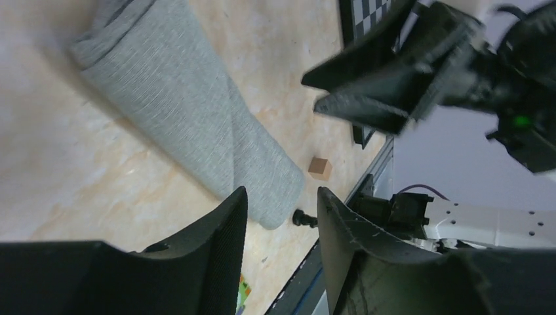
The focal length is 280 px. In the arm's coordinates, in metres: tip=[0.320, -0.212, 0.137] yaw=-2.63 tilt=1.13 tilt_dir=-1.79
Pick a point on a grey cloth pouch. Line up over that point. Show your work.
Grey cloth pouch: at (147, 58)
Going straight down, the gripper lands at: (155, 170)
Gap right in the image ≈ -0.025 m
Gap up in the image ≈ 0.075 m
Image right, in the arm's axes = (cos(yaw), sin(yaw)) = (cos(-2.63), sin(-2.63)) = (-0.872, -0.490)
Image up, in the arm's axes = (-sin(yaw), cos(yaw)) = (0.490, -0.872)
Move = gap right · image right + gap up · image up = -0.025 · (-0.872, -0.490) + 0.075 · (0.490, -0.872) = (0.059, -0.053) m
Goal = tip + move = (0.320, -0.212) + (0.059, -0.053) = (0.379, -0.265) m
Distance to move = √(0.059² + (-0.053)²) = 0.079 m
Lined up already (within 0.02 m)? 0.079 ≥ 0.02, so no
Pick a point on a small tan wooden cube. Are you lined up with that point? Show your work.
Small tan wooden cube: at (321, 167)
Going straight down, the gripper lands at: (155, 170)
Gap right in the image ≈ 0.253 m
Gap up in the image ≈ -0.029 m
Image right, in the arm's axes = (cos(yaw), sin(yaw)) = (cos(-2.63), sin(-2.63)) = (-0.872, -0.490)
Image up, in the arm's axes = (-sin(yaw), cos(yaw)) = (0.490, -0.872)
Move = gap right · image right + gap up · image up = 0.253 · (-0.872, -0.490) + (-0.029) · (0.490, -0.872) = (-0.235, -0.099) m
Goal = tip + move = (0.320, -0.212) + (-0.235, -0.099) = (0.085, -0.311) m
Distance to move = √((-0.235)² + (-0.099)²) = 0.255 m
Lined up (within 0.02 m)? 0.255 ≥ 0.02, so no
